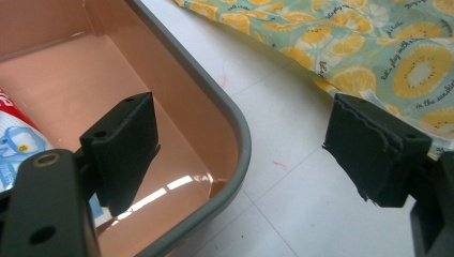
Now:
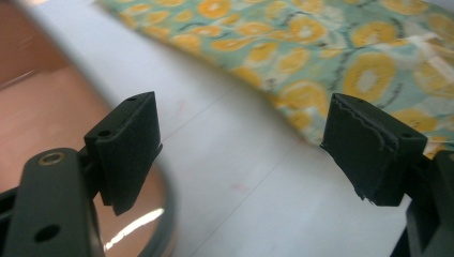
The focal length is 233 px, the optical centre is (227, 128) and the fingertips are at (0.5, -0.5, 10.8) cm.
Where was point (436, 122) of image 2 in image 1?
out of view
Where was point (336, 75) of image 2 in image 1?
[392, 63]
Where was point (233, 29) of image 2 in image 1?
[278, 16]
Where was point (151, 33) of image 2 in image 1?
[198, 10]
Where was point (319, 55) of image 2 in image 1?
[376, 41]
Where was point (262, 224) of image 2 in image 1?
[302, 201]
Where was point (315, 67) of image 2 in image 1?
[371, 54]
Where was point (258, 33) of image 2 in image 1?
[305, 21]
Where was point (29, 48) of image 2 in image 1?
[84, 8]
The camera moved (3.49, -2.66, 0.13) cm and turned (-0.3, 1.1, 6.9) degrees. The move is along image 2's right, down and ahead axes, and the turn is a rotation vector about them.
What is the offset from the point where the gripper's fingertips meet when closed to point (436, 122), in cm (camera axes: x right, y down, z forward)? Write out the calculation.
Match in image 1: out of view, so can't triangulate
Depth ≈ 20.1 cm
Right of the camera ≈ 18.2 cm
Down from the camera ≈ -0.5 cm
Offset = (right, down, depth) − fingertips = (18.2, -0.5, 20.1) − (0.5, -0.5, 10.8) = (17.7, 0.0, 9.3) cm
Between the fingers? no
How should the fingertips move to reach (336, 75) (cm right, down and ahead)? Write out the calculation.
Match in image 1: (392, 63)
Lens distortion: small
Corrected for the turn = (392, 63) rotated by (0.3, -1.1, -6.9) degrees = (377, 44)
Parallax in x = 377 − 336 = 41 px
Pixels from centre = 377 − 227 = 150 px
Depth = (focal length × move right − pixels from centre × move ahead) / parallax = (233 × 3.49 − 150 × 0.13) / 41 = (813.17 − 19.5) / 41 = 793.67 / 41 = 19.4 cm
Right of the camera ≈ 9.2 cm
Down from the camera ≈ -4.5 cm
Offset = (right, down, depth) − fingertips = (9.2, -4.5, 19.4) − (0.5, -0.5, 10.8) = (8.7, -4.0, 8.6) cm
Between the fingers? no
